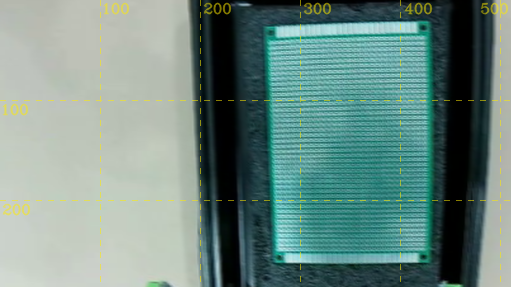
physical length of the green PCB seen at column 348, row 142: 0.118 m
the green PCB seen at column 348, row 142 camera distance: 0.218 m
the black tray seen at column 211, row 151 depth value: 0.214 m
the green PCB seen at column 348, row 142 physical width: 0.078 m
